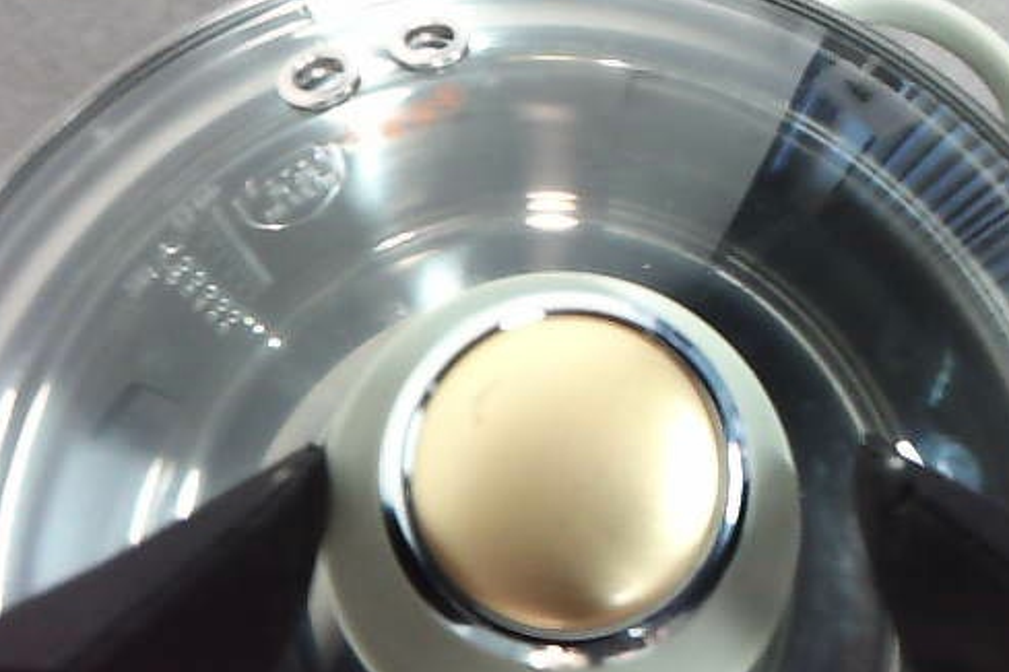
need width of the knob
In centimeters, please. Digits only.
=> 3.9
